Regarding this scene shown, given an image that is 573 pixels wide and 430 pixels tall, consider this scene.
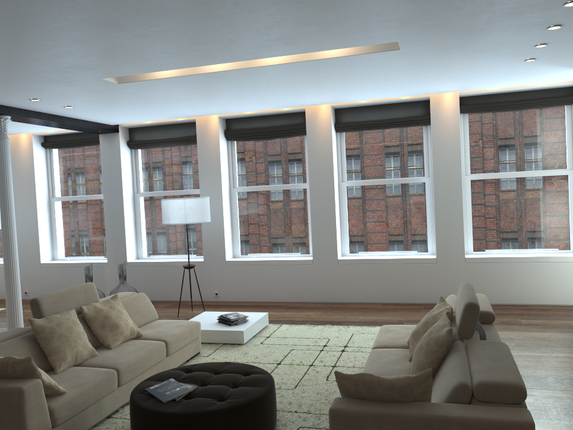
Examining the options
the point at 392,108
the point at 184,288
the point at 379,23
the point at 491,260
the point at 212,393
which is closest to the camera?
the point at 212,393

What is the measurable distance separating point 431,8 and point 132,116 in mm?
5358

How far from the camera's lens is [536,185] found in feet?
24.6

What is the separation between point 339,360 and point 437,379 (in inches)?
83.8

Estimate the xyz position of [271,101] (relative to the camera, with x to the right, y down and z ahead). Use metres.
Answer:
(-0.21, -1.57, 7.29)

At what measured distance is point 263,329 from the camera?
666 centimetres

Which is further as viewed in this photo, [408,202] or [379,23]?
[408,202]

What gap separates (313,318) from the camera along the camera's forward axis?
7.20m

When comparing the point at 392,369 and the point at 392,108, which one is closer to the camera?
the point at 392,369

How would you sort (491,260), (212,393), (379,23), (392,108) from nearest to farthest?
1. (212,393)
2. (379,23)
3. (491,260)
4. (392,108)

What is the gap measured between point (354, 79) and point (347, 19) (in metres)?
2.22

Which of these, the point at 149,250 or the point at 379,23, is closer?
the point at 379,23

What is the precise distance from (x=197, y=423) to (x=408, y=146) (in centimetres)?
575

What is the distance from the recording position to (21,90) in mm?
5794

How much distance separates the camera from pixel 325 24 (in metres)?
4.00

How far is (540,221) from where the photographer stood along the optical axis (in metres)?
7.52

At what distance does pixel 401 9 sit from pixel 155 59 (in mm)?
2259

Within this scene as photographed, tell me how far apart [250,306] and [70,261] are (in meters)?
3.75

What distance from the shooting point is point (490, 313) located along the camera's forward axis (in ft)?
13.9

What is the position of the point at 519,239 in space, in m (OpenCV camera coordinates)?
(3.37, 0.36, 7.62)

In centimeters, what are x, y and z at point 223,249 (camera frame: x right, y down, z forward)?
(-102, 55, 855)

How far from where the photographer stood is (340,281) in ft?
26.4

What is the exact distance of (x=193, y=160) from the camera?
9.02m
